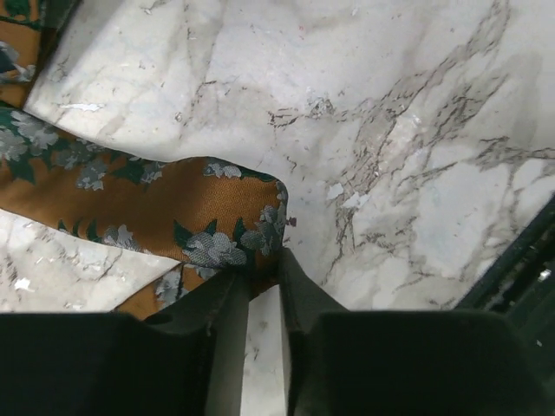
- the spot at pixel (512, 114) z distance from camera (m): 0.154
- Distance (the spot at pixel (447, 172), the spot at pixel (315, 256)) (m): 0.073
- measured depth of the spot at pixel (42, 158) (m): 0.147
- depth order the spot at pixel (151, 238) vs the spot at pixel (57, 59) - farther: spot at pixel (57, 59)
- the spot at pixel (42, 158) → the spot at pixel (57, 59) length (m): 0.044
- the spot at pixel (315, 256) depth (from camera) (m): 0.164
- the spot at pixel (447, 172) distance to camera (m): 0.158
